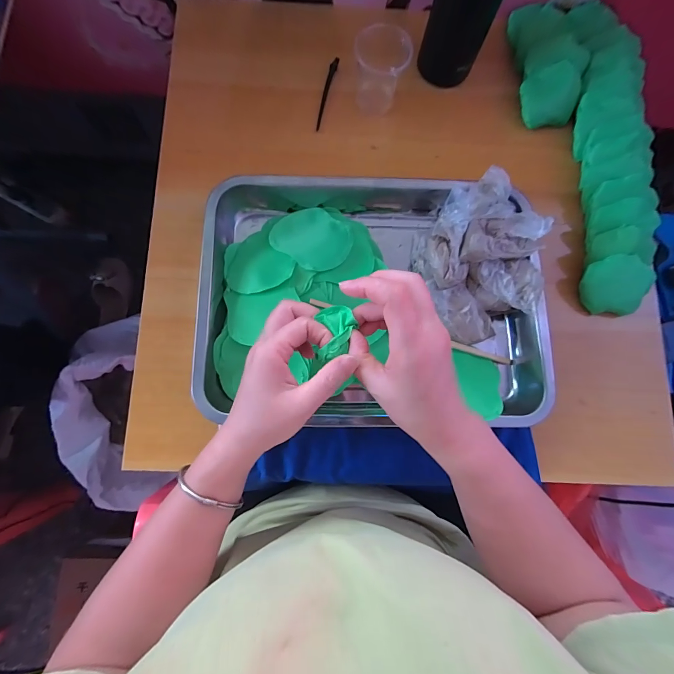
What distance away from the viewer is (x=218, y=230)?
1.224ft

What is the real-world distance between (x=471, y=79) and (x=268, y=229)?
0.361 meters

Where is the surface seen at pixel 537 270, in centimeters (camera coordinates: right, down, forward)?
(21.4, -7.1, 37.8)

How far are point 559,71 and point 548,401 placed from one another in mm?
435

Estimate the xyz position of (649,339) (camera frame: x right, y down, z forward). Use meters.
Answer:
(0.364, 0.002, 0.416)

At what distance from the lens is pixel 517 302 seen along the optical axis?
0.379 m

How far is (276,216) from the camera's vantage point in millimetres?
417

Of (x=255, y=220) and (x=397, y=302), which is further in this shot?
(x=255, y=220)

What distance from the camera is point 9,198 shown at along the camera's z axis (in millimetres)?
880

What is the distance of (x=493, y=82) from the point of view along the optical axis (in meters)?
0.489

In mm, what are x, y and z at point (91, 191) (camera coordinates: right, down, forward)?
(-645, -381, 894)

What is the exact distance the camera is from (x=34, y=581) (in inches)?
33.07

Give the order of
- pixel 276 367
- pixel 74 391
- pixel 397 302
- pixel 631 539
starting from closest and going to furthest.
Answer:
1. pixel 397 302
2. pixel 276 367
3. pixel 74 391
4. pixel 631 539

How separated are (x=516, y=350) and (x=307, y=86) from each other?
0.428 metres

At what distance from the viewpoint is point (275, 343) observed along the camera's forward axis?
249 mm

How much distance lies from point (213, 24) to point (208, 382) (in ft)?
1.701

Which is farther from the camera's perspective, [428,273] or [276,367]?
[428,273]

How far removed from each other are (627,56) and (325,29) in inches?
16.00

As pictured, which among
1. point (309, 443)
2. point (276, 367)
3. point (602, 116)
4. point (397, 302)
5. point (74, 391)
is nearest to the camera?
point (397, 302)

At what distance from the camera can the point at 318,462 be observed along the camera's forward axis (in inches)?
14.24

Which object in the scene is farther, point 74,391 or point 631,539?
point 631,539

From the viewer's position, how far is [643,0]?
1.219m

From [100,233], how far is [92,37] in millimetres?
427
